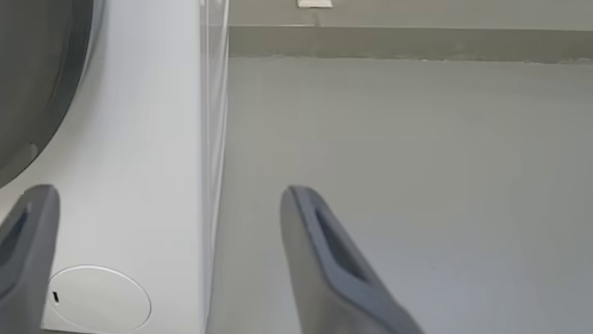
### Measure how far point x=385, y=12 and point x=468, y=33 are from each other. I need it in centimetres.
around 16.0cm

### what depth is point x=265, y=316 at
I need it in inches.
around 25.4in

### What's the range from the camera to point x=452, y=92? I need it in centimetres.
around 109.8cm

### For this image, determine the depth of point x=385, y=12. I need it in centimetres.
around 120.2cm

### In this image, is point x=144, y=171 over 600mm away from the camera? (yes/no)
no

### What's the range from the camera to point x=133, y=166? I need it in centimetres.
around 43.7cm

